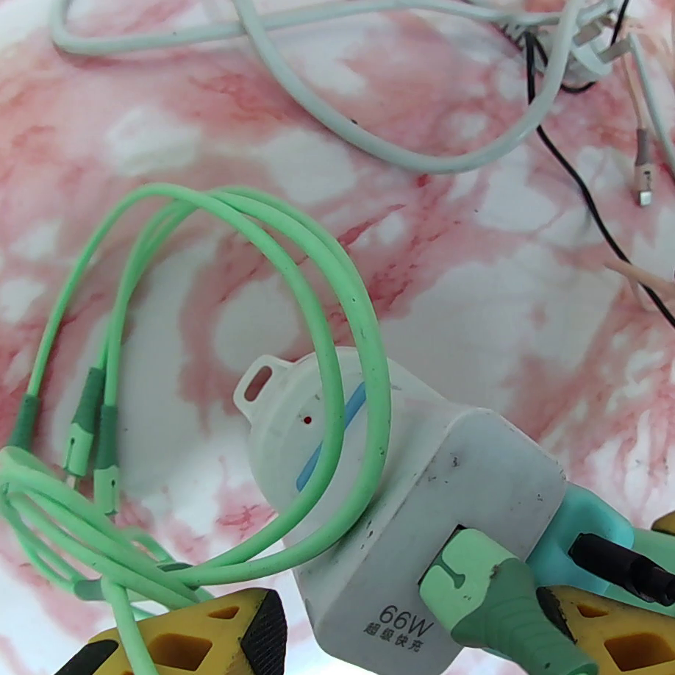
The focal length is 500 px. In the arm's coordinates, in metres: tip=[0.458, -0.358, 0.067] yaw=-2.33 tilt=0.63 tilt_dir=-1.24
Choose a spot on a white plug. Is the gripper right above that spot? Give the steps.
White plug: pixel (458, 468)
Spot straight below the gripper: (377, 595)
Error right in the image ≈ 0.006 m
Error up in the image ≈ 0.028 m
Image right, in the arm's axes = (cos(yaw), sin(yaw)) = (cos(-2.33), sin(-2.33)) = (-0.688, -0.725)
Image up, in the arm's axes = (-sin(yaw), cos(yaw)) = (0.725, -0.688)
Move = error right · image right + error up · image up = 0.006 · (-0.688, -0.725) + 0.028 · (0.725, -0.688) = (0.016, -0.024) m
Goal = tip + move = (0.458, -0.358) + (0.016, -0.024) = (0.474, -0.382) m
Distance to move = √(0.016² + (-0.024)²) = 0.029 m
Lined up (within 0.02 m)? 0.029 ≥ 0.02, so no
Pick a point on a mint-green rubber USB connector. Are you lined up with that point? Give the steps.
Mint-green rubber USB connector: pixel (478, 588)
Spot straight below the gripper: (377, 595)
Error right in the image ≈ 0.006 m
Error up in the image ≈ 0.011 m
Image right, in the arm's axes = (cos(yaw), sin(yaw)) = (cos(-2.33), sin(-2.33)) = (-0.688, -0.725)
Image up, in the arm's axes = (-sin(yaw), cos(yaw)) = (0.725, -0.688)
Move = error right · image right + error up · image up = 0.006 · (-0.688, -0.725) + 0.011 · (0.725, -0.688) = (0.004, -0.012) m
Goal = tip + move = (0.458, -0.358) + (0.004, -0.012) = (0.462, -0.370) m
Distance to move = √(0.004² + (-0.012)²) = 0.013 m
Lined up (within 0.02 m)? 0.013 < 0.02, so yes
